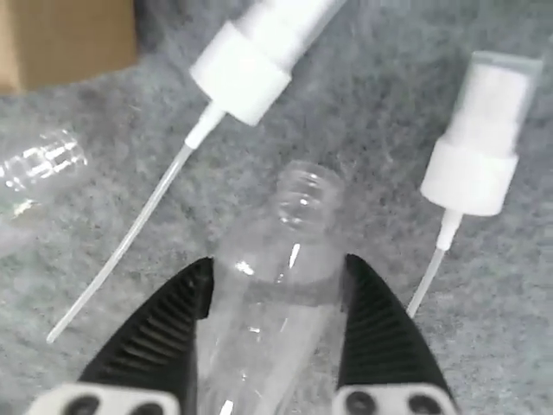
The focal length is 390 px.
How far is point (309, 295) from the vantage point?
131 mm

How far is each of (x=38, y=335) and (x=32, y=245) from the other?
0.156 feet

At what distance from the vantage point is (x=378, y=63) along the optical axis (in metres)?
0.114

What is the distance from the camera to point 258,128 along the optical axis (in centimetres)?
12.5

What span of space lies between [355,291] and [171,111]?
0.262ft

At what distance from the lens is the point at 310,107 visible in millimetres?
121

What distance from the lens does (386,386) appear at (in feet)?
0.267

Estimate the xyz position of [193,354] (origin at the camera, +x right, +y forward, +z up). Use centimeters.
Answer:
(-2.1, 9.2, -3.4)

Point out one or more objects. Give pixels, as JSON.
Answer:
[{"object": "clear bottle", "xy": [276, 295]}]

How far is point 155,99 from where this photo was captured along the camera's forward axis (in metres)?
0.123

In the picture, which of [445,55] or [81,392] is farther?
[445,55]

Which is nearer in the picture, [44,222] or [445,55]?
[445,55]

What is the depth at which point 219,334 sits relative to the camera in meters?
0.137

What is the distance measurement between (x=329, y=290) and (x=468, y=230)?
5.4 centimetres

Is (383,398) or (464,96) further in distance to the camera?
(464,96)

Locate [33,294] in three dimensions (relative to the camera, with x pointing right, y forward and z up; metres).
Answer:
(-0.104, 0.161, -0.036)

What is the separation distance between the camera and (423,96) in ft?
0.386

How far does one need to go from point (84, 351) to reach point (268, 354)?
0.295 ft
